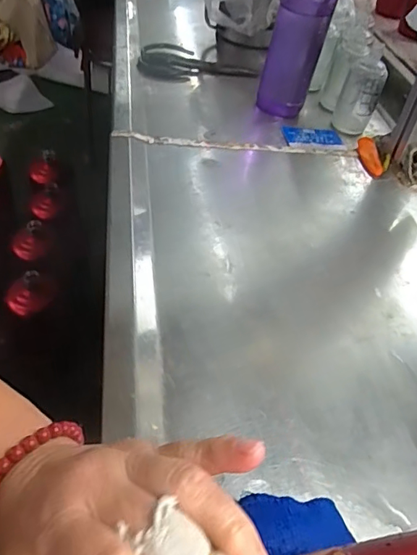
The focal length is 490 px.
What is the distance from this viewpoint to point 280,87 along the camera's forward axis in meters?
0.681

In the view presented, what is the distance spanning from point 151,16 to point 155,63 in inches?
6.46

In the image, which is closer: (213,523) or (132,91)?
(213,523)

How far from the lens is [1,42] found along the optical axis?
130.3 cm

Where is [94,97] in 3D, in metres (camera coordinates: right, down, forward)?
(-0.468, -0.743, 1.969)

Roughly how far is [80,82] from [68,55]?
0.158m

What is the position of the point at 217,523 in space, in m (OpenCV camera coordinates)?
(0.003, 0.091, 0.189)

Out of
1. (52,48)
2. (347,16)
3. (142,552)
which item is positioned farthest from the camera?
(52,48)

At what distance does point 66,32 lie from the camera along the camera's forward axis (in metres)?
1.321

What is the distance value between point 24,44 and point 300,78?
0.998m

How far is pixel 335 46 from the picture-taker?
2.449ft

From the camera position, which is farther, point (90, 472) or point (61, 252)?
point (61, 252)

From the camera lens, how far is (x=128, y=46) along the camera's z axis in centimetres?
78.5

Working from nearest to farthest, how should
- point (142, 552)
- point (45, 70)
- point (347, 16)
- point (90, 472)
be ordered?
point (142, 552), point (90, 472), point (347, 16), point (45, 70)

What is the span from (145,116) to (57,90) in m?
1.591

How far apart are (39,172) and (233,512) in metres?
0.818

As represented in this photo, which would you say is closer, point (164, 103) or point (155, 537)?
point (155, 537)

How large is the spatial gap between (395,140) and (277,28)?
0.729ft

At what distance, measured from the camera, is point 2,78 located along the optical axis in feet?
6.719

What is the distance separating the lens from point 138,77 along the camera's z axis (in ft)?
2.427

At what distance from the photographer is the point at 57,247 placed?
2.607ft

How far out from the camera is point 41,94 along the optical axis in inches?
81.22

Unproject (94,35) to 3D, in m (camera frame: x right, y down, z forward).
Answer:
(-0.327, -0.700, 1.372)
